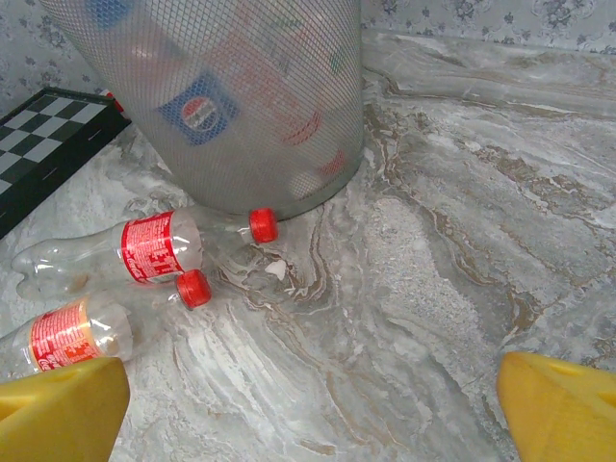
[request] Any idea how far the chequered board at (48,115) is from the blue Pepsi label at (199,115)?
a: 0.416 m
b: 0.260 m
c: 0.162 m
[reply] a
[request] Pick the nearer of the blue Pepsi label at (199,115) and the chequered board at (48,115).
a: the chequered board
b: the blue Pepsi label
[reply] b
[request] please estimate depth for the marbled table at (433,241)
a: 0.323 m
b: 0.157 m
c: 0.668 m
[reply] a
[request] So is pixel (563,129) further from the camera than 0.2 m, would you say?
a: Yes
b: No
[reply] a
[request] Give me the depth of pixel (250,117).
a: 0.035 m
b: 0.140 m
c: 0.280 m
d: 0.070 m
[reply] c
